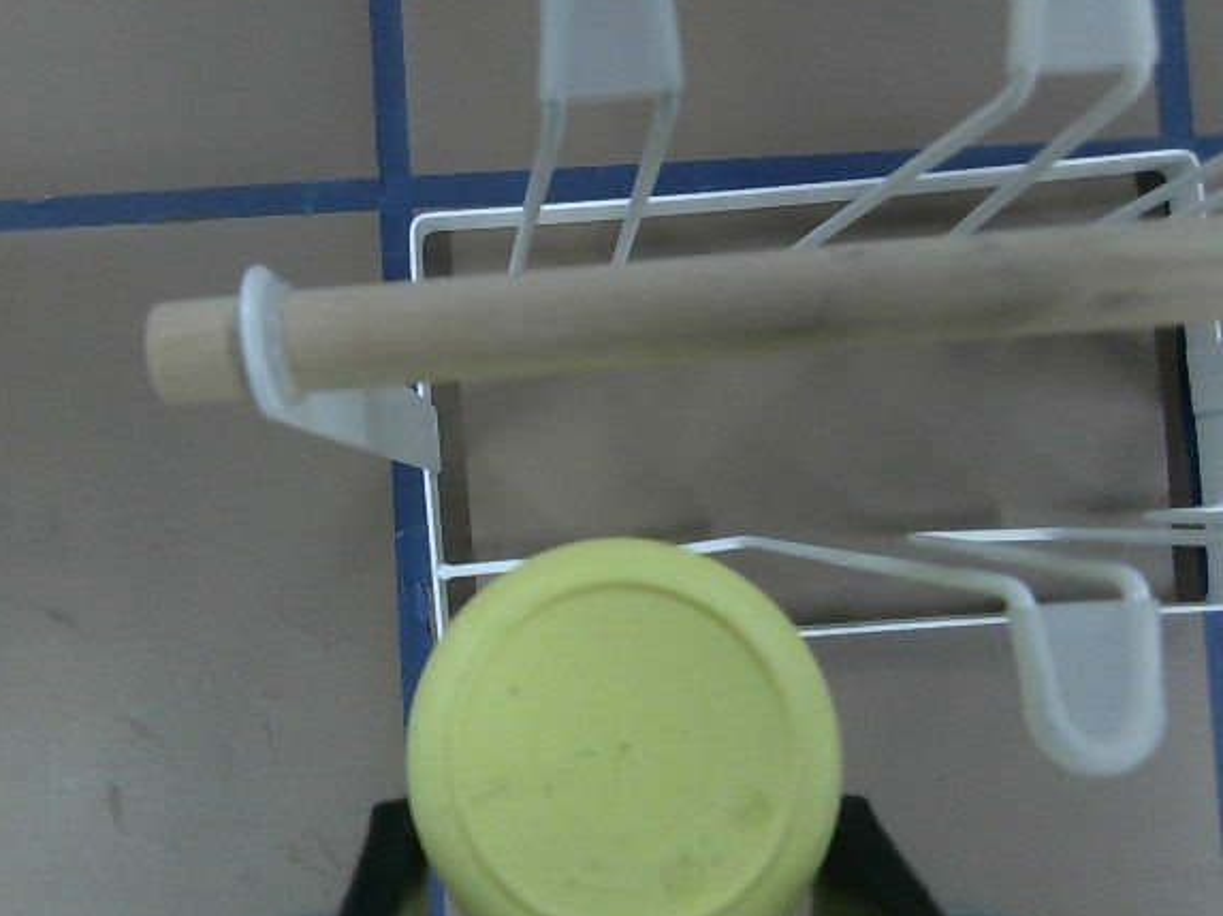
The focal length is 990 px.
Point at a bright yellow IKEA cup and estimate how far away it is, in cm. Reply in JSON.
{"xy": [622, 731], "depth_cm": 13.8}
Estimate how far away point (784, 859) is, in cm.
13.4
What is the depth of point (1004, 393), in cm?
29.3
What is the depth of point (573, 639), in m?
0.141
